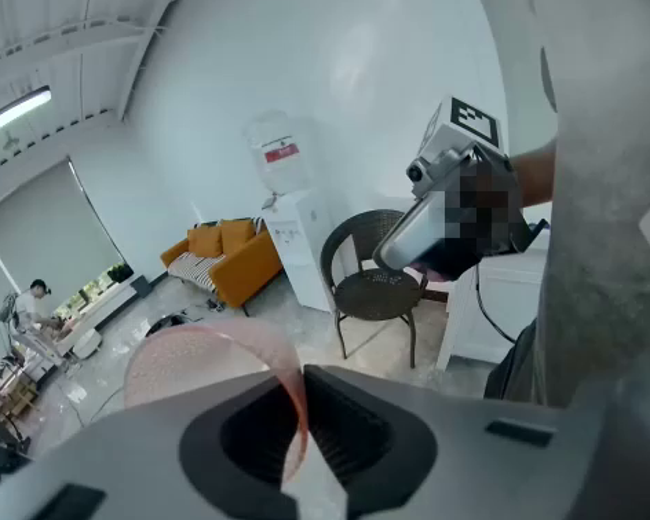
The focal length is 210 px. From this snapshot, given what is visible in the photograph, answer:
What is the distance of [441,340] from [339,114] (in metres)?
1.392

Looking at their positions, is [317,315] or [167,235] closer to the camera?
[317,315]

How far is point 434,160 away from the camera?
20.0cm

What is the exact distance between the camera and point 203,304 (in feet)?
6.617

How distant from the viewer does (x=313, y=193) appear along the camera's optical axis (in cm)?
121.7

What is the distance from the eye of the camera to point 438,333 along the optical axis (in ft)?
3.795

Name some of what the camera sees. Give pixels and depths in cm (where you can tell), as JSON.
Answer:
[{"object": "dispenser", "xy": [296, 242], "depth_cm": 127.7}, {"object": "cup wall", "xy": [203, 358]}]

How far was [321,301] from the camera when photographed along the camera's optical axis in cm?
150.1

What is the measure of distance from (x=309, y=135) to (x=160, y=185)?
2939mm

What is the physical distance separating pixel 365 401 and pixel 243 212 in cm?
211.0

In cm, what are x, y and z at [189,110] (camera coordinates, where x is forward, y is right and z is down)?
(148.7, -124.9, -144.8)

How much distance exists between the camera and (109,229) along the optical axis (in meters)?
2.139

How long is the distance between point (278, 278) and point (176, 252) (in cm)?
161.4

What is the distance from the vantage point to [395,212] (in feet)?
3.601

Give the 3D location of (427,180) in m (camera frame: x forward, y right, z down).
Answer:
(0.211, 0.113, -0.085)

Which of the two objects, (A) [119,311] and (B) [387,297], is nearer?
(B) [387,297]

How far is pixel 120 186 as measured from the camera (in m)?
2.186

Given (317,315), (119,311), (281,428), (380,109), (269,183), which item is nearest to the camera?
(281,428)
